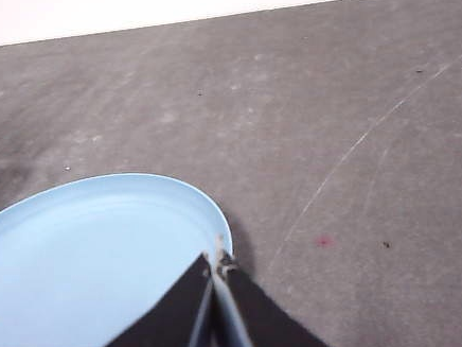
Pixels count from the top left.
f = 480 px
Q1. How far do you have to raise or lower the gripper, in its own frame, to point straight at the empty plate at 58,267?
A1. 10.3 cm down

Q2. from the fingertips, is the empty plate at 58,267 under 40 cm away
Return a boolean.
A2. true

